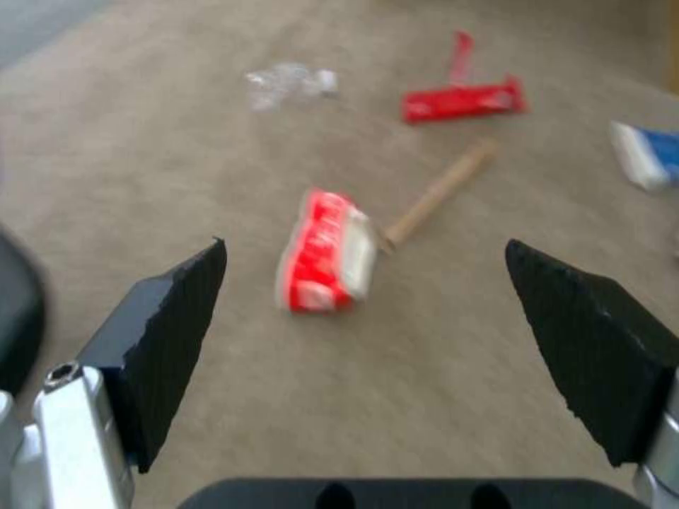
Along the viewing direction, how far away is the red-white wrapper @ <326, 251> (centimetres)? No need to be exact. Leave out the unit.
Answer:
45
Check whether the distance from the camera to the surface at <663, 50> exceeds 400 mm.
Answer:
Yep
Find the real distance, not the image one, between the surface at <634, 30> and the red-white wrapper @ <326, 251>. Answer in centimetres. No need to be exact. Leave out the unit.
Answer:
82
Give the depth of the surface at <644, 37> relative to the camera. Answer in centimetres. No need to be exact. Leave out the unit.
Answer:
73
